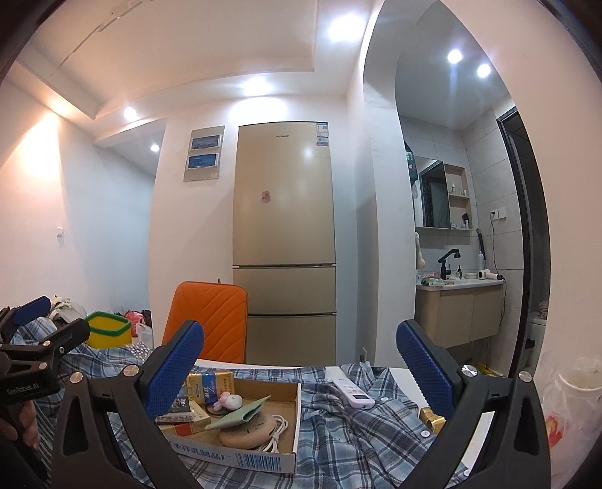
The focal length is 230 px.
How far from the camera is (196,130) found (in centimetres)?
169.4

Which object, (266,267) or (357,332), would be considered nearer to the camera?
(266,267)

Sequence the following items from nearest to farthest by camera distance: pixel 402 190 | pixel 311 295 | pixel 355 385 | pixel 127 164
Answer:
pixel 355 385
pixel 311 295
pixel 402 190
pixel 127 164

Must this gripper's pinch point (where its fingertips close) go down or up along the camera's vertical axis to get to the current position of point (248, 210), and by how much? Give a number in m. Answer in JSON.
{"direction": "up", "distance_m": 0.261}

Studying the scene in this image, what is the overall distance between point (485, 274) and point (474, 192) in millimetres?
826

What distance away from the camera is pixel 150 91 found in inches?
53.88

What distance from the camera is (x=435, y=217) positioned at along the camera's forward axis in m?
1.632

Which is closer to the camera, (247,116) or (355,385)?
(355,385)

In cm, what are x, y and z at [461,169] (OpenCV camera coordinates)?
(148.7, -78.4, 165.2)

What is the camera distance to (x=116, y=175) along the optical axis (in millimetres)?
2281

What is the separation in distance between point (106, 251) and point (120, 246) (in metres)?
0.277

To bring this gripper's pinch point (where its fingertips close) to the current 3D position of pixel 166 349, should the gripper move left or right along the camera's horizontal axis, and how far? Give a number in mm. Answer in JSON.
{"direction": "left", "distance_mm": 56}

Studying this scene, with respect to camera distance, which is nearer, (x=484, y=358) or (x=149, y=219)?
(x=484, y=358)

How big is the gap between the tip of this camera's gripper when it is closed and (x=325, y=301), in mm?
1031

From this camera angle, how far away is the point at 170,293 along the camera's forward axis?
163.6cm

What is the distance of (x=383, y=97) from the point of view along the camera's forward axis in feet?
4.089

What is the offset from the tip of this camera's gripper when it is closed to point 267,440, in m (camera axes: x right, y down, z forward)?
(-0.042, 0.189, 0.080)

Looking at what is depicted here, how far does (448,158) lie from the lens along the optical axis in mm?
1707

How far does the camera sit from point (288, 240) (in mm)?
1146

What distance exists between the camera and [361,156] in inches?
57.44

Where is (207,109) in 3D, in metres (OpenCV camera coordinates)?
(-0.861, -1.338, 1.708)

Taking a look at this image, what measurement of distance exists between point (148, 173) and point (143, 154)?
2.225 ft

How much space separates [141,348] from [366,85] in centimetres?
180.1

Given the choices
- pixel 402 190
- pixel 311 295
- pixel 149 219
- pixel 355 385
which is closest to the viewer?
pixel 355 385

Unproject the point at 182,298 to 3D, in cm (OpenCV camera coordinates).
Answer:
(-43.8, 16.5, 76.3)

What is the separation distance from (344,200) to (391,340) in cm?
104.8

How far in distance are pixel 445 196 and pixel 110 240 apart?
3.808 metres
